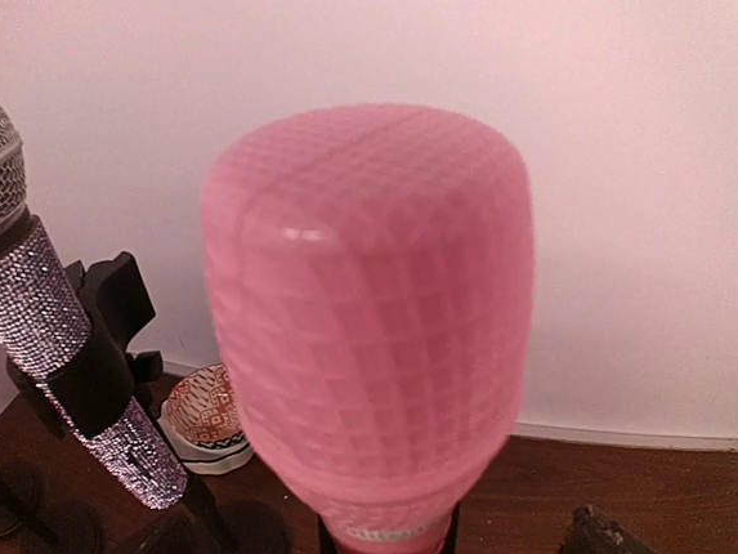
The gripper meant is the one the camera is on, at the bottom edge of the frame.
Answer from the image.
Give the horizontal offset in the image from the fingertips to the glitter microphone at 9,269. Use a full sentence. The left-right offset of the glitter microphone at 9,269 with respect to the end effector is 12.9 centimetres left.
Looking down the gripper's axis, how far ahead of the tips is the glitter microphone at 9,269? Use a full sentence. The along-axis distance from the fingertips to the glitter microphone at 9,269 works out to 4.9 centimetres.
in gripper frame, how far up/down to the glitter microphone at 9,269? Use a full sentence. For the arm to point straight at the glitter microphone at 9,269, its up/down shift in the tool frame is 5.2 centimetres up.
